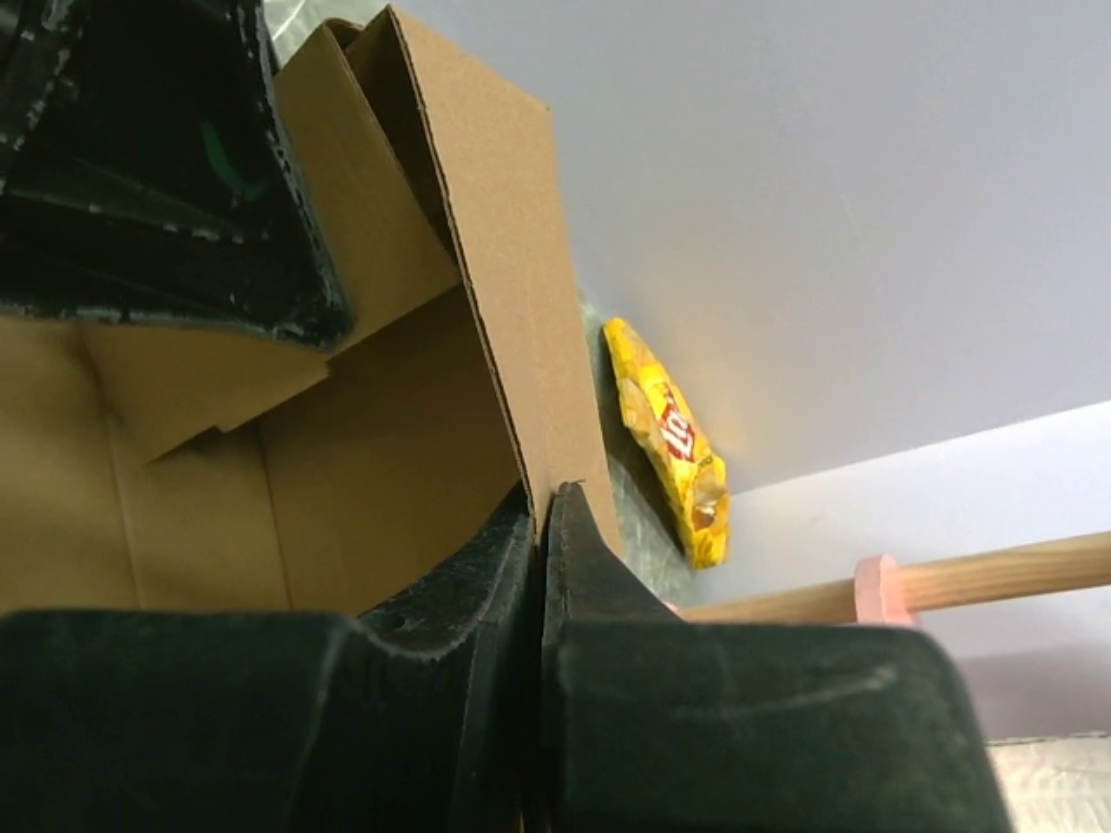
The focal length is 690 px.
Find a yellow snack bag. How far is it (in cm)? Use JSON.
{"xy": [657, 415], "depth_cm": 59.9}
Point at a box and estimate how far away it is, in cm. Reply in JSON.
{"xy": [186, 469], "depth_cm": 25.7}
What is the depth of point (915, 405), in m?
0.665
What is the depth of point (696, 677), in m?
0.032
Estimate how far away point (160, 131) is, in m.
0.110
